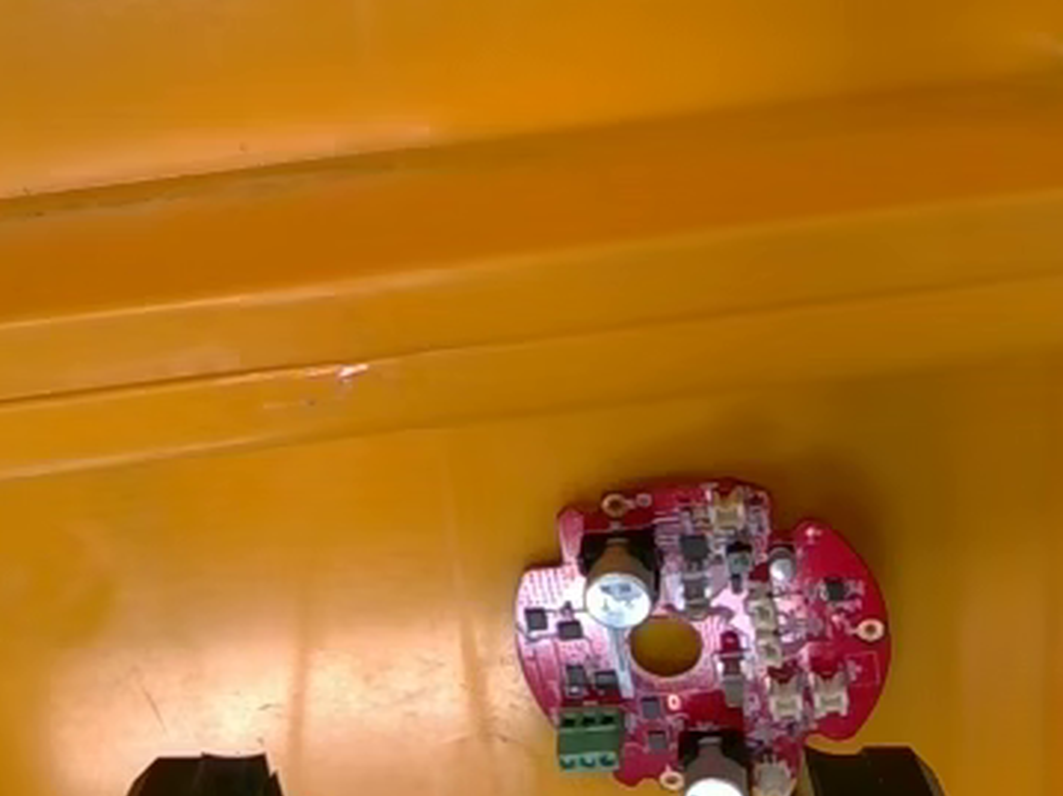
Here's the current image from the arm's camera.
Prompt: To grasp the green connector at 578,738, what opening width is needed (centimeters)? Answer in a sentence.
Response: The width across the green connector at 578,738 works out to 1.6 centimeters.

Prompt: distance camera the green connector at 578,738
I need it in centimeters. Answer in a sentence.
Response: Along the camera's viewing axis, the green connector at 578,738 is 29.0 centimeters out.

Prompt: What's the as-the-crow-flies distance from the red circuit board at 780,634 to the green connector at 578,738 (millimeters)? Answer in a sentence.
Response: The green connector at 578,738 lies at a distance from the red circuit board at 780,634 of about 57 millimeters.

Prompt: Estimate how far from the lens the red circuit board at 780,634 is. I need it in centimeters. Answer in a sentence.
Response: The red circuit board at 780,634 appears at a camera distance of 28.0 centimeters.

